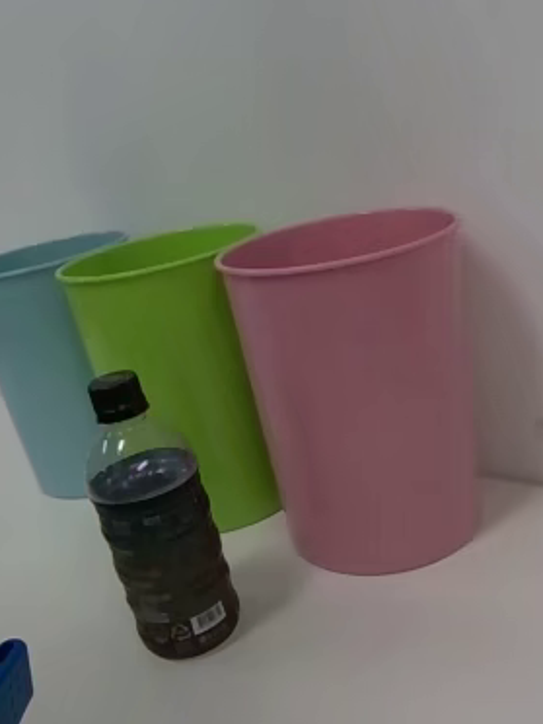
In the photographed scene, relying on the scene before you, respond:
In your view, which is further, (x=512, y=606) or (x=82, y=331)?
(x=82, y=331)

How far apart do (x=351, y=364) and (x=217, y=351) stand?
0.135 meters

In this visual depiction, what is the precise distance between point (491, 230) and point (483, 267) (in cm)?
2.8

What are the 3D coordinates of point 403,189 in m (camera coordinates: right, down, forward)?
(0.098, -0.126, 0.574)

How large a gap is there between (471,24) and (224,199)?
0.853 feet

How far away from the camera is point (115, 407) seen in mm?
441

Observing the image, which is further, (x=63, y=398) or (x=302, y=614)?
(x=63, y=398)

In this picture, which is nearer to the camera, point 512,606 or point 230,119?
point 512,606

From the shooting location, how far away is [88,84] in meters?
0.739

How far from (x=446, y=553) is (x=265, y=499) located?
0.161 metres

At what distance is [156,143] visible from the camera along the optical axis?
28.11 inches

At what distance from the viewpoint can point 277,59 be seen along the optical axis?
607 mm

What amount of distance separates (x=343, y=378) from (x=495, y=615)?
17.4 centimetres

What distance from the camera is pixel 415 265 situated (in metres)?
0.450

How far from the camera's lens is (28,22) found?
2.485ft

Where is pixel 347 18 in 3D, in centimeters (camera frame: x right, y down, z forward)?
(5.4, -24.1, 56.0)

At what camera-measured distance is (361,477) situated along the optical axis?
19.43 inches

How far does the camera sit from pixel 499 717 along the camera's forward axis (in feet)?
1.244

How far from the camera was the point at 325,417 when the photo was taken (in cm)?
48.5

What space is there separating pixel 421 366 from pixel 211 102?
0.320 m

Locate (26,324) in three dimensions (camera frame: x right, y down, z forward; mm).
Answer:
(-206, -31, 660)
